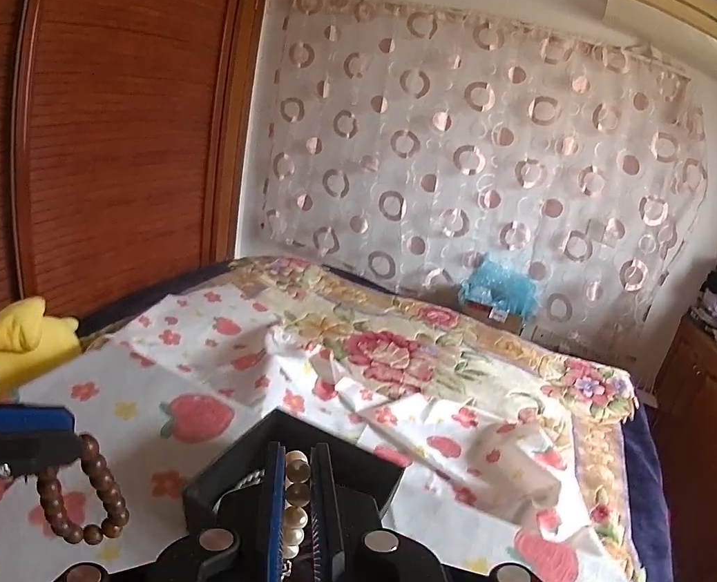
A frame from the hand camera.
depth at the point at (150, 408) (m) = 0.403
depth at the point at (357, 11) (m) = 1.878
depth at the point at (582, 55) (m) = 1.584
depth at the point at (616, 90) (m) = 1.571
